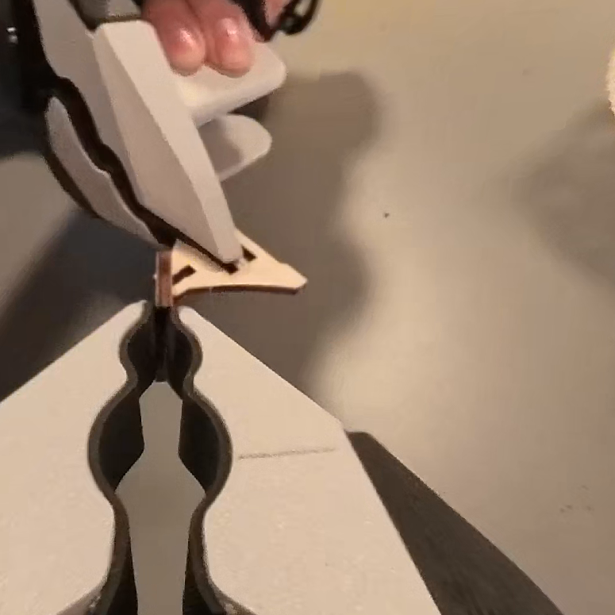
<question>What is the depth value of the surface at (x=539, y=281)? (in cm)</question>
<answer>18.3</answer>
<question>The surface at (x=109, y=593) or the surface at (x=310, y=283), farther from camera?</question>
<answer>surface at (x=310, y=283)</answer>
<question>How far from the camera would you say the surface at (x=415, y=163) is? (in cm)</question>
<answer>22.5</answer>
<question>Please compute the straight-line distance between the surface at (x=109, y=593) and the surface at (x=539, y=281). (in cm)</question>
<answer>14.6</answer>
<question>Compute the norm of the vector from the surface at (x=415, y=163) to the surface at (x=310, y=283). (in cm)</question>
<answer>5.4</answer>
